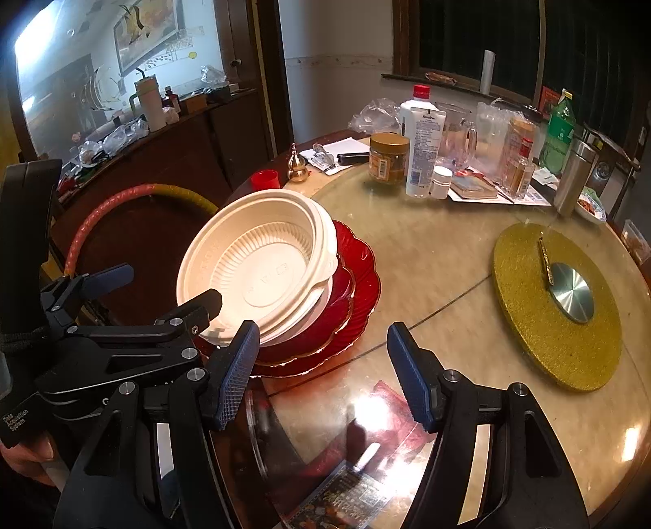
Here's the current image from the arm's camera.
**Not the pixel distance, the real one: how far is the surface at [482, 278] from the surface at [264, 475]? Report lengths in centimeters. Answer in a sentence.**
The actual distance between the surface at [482, 278] and the surface at [264, 475] is close to 35.8cm.

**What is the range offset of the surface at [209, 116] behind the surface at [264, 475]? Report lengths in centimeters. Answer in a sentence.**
The distance from the camera to the surface at [209, 116] minus the distance to the surface at [264, 475] comes out to 78.6cm.

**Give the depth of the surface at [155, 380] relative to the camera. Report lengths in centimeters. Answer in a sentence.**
The surface at [155, 380] sits 7.6cm from the camera.

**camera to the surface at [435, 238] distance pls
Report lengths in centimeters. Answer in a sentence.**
Relative to the camera, the surface at [435, 238] sits at a depth of 36.3cm.

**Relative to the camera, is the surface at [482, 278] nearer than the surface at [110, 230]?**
Yes

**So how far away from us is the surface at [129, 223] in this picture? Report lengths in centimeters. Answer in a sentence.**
The camera's distance to the surface at [129, 223] comes out to 73.8cm.

